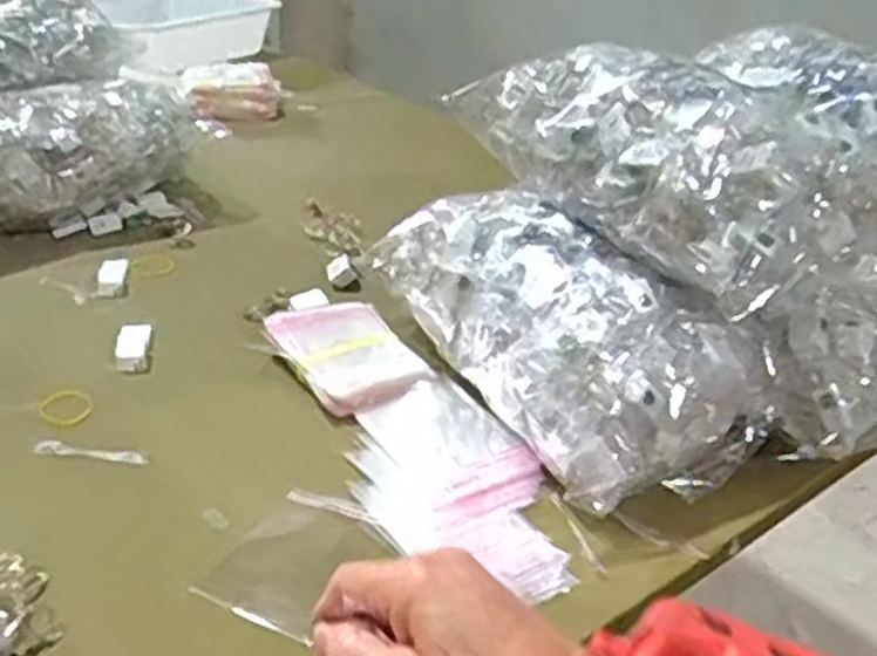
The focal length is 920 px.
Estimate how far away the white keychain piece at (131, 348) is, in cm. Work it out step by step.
Edges: (133, 324), (133, 374)
Real size ≈ 3.4 cm
Apparent size = 374 − 324 = 50 px
Depth = focal length × real size ÷ apparent size = 920 × 3.4 ÷ 50 = 62.6 cm
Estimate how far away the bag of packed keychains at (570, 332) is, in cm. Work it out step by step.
Edges: (463, 193), (720, 484)
Real size ≈ 24.7 cm
Apparent size = √((720 − 463)² + (484 − 193)²) = 388 px
Depth = focal length × real size ÷ apparent size = 920 × 24.7 ÷ 388 = 58.6 cm
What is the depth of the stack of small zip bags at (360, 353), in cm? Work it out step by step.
Edges: (264, 321), (434, 376)
Real size ≈ 12.1 cm
Apparent size = √((434 − 264)² + (376 − 321)²) = 179 px
Depth = focal length × real size ÷ apparent size = 920 × 12.1 ÷ 179 = 62.2 cm
